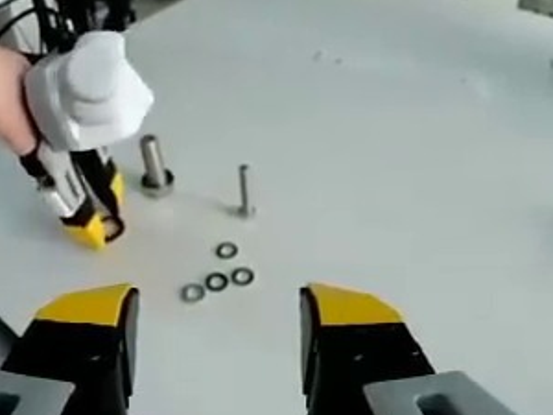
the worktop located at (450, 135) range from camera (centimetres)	45.7
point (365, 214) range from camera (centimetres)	37.3
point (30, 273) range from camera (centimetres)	31.0
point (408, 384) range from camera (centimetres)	7.2
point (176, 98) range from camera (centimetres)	53.0
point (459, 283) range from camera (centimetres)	31.2
